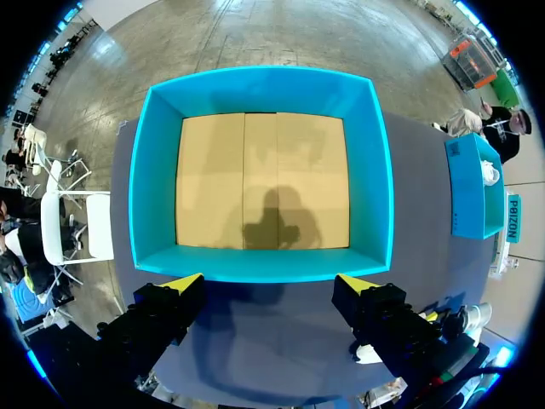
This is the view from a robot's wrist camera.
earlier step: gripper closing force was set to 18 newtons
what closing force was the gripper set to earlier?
18 newtons
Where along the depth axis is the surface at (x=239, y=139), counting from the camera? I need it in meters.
Close to 0.338 m.
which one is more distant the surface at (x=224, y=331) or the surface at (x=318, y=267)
The surface at (x=224, y=331) is further away.
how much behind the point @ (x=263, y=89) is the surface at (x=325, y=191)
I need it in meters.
The surface at (x=325, y=191) is 0.078 m farther back.
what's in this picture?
a fisheye view of a big blue open box lined with cardboard on a dark table, with two black and yellow grippers in front of it.
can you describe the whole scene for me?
two robot grippers with yellow tips reach over a dark table in a large room with a concrete floor. there's a blue open box in the middle and another blue box off to the right with something white in it. white chairs are on the left, and a person in dark clothes is near the right edge.
